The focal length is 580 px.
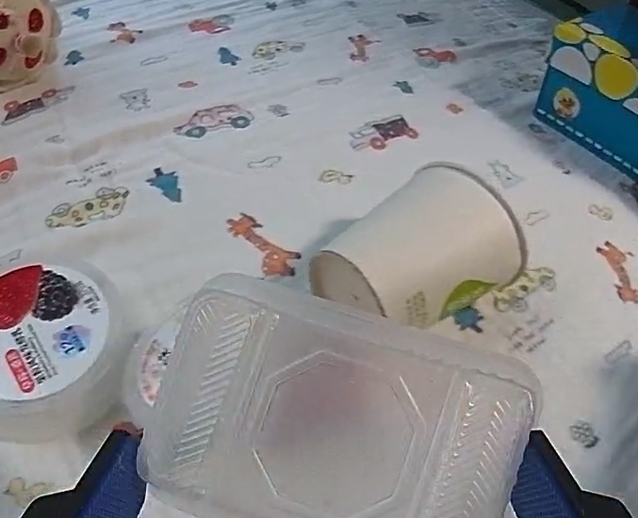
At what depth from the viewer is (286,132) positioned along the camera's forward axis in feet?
1.25

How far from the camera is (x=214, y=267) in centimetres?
29.4

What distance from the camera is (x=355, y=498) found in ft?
0.35

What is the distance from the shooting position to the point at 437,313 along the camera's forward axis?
248 millimetres

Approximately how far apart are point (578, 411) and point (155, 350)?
0.648ft

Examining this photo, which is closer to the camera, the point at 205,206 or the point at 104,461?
the point at 104,461

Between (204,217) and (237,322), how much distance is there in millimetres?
199

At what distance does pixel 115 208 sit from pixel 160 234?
1.38 inches

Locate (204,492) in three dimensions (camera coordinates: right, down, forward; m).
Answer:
(-0.023, 0.047, 0.109)

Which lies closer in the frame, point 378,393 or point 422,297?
point 378,393

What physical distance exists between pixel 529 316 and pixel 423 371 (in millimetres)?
202

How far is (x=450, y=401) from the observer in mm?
112

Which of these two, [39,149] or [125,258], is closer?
[125,258]

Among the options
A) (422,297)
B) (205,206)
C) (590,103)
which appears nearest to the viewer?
(422,297)

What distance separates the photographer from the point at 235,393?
0.12 m

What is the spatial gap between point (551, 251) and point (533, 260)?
0.02 meters

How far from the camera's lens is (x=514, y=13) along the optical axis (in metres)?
0.61

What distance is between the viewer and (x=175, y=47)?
1.483ft

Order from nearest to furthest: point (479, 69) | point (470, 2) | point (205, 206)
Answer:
point (205, 206), point (479, 69), point (470, 2)

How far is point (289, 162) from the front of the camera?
0.36 metres

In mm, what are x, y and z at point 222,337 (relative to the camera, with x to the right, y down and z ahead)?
(-21, 17, 127)

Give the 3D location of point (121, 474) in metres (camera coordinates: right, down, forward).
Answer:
(-0.038, 0.041, 0.102)

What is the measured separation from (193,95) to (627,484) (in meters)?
0.37
